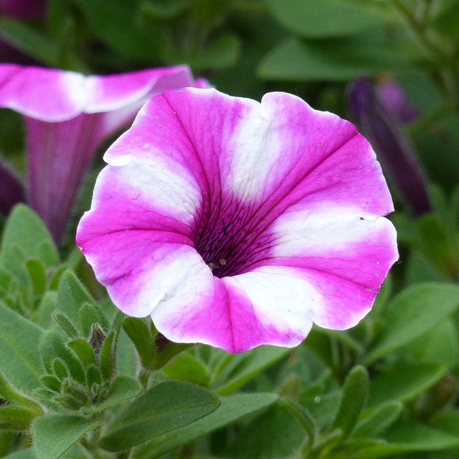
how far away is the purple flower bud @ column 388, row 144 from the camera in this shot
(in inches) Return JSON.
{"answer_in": 10}
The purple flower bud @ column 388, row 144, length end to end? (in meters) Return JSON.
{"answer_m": 0.04}
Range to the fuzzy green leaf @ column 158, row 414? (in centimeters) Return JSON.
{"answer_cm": 17}
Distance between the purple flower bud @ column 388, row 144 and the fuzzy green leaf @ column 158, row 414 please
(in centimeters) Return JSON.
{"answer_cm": 12}
